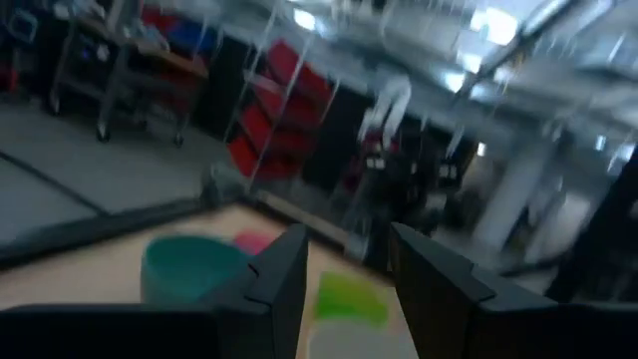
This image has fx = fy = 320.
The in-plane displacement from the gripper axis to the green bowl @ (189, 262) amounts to 18.0 cm to the left and 18.1 cm down.
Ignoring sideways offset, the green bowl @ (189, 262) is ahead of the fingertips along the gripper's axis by 25.5 cm.
